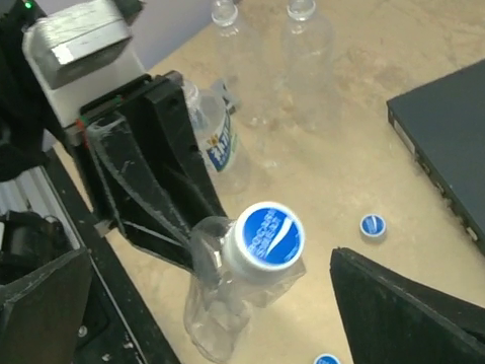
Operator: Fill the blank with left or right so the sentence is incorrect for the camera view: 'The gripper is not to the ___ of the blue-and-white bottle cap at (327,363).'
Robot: left
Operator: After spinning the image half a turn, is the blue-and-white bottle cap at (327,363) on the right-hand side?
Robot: no
